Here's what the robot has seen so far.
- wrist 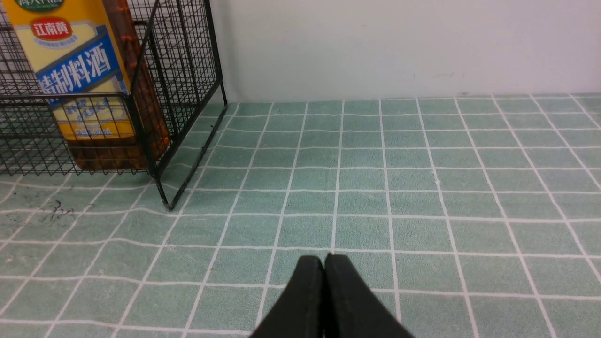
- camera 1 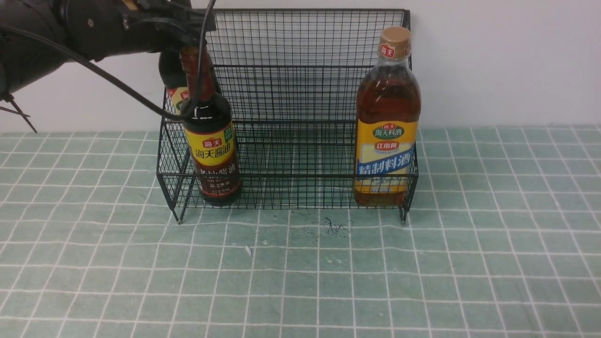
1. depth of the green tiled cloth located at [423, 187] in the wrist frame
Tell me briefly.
404 mm from the camera.
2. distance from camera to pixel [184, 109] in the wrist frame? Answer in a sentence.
It's about 499 mm away.
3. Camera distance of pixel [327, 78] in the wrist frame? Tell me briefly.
561 mm.
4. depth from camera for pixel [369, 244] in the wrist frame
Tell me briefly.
Depth: 346 mm.
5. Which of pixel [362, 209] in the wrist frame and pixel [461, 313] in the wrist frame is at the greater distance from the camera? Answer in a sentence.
My answer is pixel [362, 209] in the wrist frame.
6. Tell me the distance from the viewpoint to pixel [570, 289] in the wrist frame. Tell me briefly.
About 298 mm.
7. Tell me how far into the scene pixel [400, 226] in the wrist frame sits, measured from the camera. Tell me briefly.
361 mm or so.
